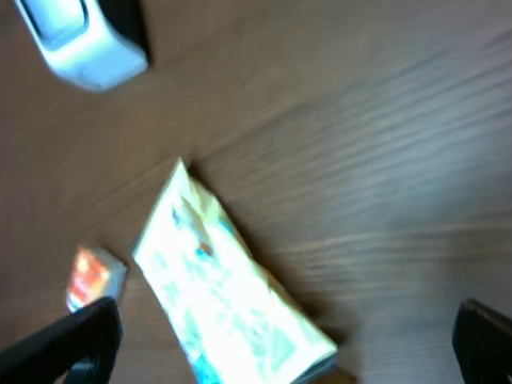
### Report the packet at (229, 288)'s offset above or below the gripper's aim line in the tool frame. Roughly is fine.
Move 131 mm down.

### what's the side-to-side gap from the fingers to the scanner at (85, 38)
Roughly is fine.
About 191 mm to the left.

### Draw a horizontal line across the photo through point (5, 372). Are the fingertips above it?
Yes.

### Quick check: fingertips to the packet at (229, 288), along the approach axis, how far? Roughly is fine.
About 166 mm, forward only.

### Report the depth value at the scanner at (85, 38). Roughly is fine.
About 326 mm.

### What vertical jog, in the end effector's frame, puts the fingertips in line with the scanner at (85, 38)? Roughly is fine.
It's 67 mm up.

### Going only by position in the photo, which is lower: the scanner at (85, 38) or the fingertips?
The fingertips are lower in the photo.

